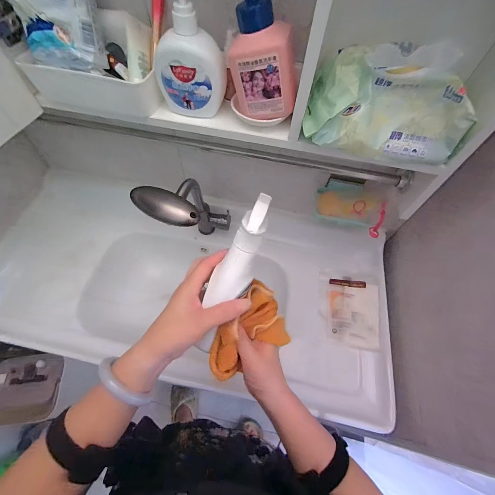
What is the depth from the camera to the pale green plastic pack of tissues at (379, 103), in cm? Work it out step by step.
Edge pixels: (302, 120), (476, 120)
Actual span across the line of sight ≈ 23.7 cm
Apparent span = 476 − 302 = 174 px
Focal length ≈ 250 px
Distance from the camera = focal length × actual span / apparent span = 250 × 23.7 / 174 = 34.1 cm
